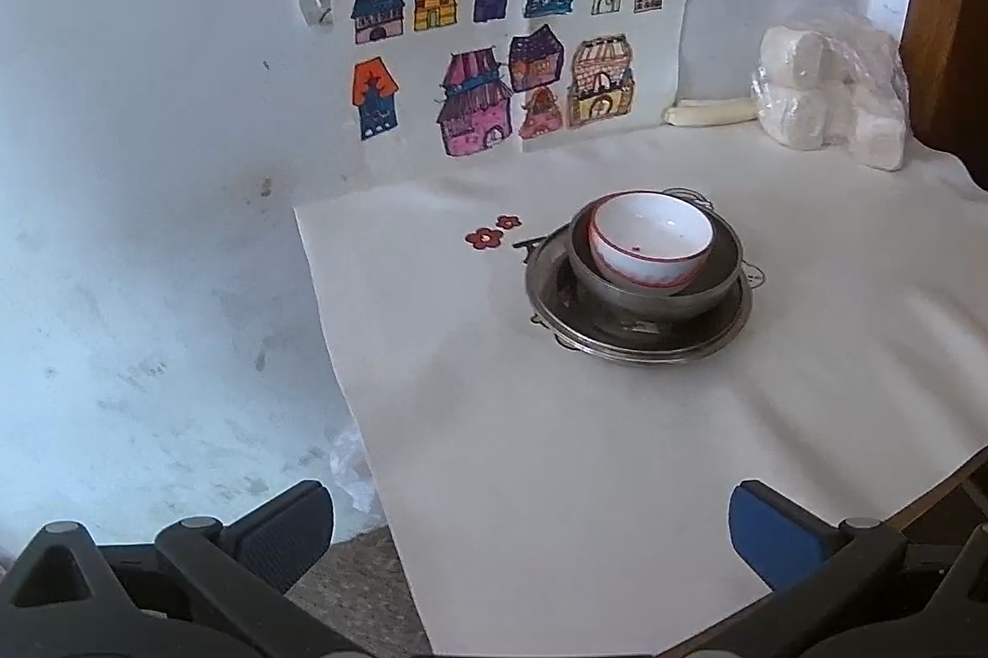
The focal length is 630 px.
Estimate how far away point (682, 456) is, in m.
0.396
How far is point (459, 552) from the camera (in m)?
0.352
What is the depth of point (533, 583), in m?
0.337
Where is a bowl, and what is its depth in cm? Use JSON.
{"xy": [651, 241], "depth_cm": 44.9}
